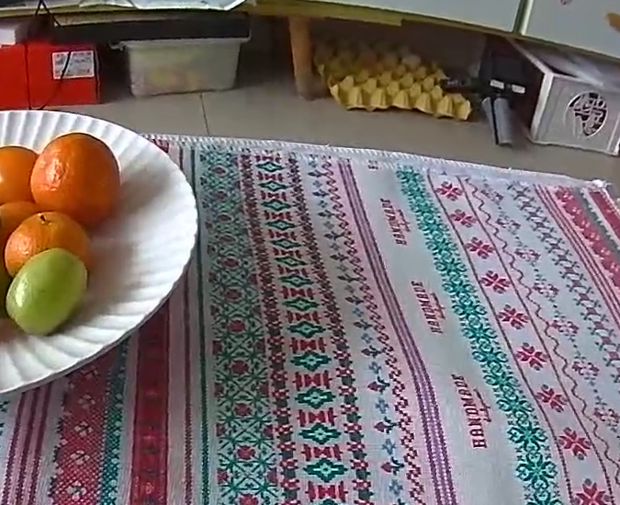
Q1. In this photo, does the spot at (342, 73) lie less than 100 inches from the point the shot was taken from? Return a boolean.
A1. True

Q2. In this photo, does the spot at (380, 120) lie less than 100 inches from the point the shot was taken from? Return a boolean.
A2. True

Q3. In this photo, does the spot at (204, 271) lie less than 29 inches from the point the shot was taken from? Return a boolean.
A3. True

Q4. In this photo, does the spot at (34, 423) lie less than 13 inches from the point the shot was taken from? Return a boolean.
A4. True

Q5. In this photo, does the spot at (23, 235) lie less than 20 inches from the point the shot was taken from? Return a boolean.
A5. True

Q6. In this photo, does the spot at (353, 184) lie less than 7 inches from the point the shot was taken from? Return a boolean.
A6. False

